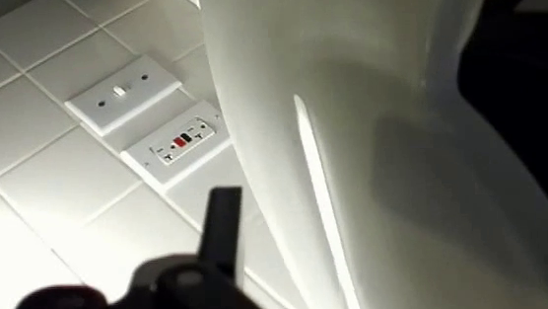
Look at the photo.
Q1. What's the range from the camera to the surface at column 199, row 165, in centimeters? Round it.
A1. 76 centimeters

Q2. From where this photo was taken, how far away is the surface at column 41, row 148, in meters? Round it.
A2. 0.77 meters

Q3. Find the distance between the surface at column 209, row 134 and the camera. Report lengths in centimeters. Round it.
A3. 78 centimeters

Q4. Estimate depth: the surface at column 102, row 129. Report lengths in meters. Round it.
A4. 0.78 meters

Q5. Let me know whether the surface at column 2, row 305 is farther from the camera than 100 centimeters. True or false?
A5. False

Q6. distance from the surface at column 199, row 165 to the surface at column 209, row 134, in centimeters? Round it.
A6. 4 centimeters

